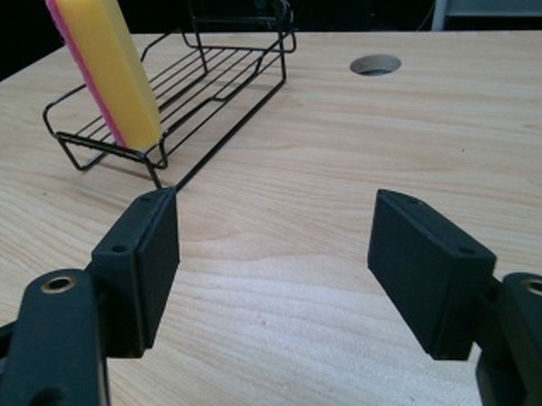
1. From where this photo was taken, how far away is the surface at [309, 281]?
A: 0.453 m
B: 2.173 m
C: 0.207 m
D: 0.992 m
C
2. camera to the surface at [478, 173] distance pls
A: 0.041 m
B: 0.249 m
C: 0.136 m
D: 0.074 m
B
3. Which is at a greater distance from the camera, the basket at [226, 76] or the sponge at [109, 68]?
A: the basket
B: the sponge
A
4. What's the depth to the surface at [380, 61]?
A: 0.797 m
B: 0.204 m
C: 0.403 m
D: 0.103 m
C
